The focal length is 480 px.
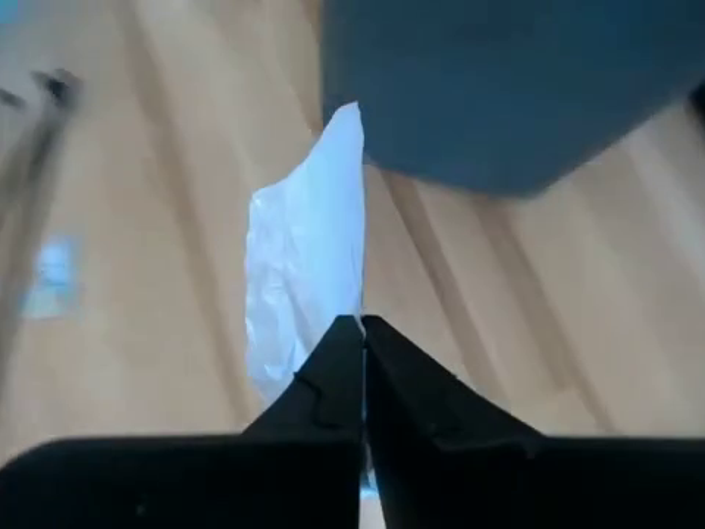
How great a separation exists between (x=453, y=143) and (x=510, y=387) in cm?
12.5

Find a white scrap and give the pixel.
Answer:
(304, 241)

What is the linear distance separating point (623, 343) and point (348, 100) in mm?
191

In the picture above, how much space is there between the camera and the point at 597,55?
6.53 inches

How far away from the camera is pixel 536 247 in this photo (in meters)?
0.268

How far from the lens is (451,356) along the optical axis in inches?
9.65

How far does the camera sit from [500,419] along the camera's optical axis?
0.065m

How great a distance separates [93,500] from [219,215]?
0.748 ft

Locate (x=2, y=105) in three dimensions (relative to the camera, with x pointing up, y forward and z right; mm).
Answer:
(91, 255, -200)

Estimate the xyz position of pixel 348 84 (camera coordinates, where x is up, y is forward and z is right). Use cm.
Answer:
(8.3, 21.7, -0.2)

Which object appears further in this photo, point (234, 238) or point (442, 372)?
point (234, 238)

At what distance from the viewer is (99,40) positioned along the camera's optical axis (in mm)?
274

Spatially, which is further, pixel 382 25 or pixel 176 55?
pixel 176 55

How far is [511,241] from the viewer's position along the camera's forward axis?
268 mm

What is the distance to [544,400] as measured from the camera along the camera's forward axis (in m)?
0.244

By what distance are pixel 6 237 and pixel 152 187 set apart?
7.8 centimetres

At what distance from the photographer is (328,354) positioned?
84mm

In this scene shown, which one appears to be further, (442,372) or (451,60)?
(451,60)
